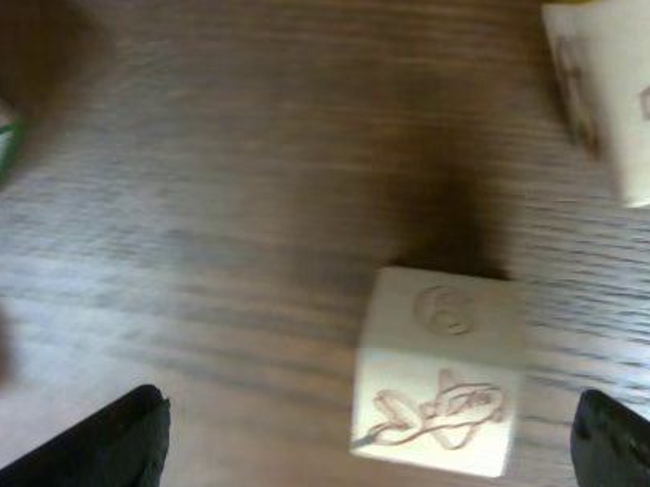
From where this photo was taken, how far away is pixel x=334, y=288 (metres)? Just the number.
0.127

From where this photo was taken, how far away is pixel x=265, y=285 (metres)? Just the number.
0.131

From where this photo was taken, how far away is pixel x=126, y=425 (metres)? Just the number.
0.084

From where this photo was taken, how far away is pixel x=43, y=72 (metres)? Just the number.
0.120

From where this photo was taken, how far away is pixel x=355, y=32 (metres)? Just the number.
0.100

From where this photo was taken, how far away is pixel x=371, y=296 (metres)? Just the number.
0.125

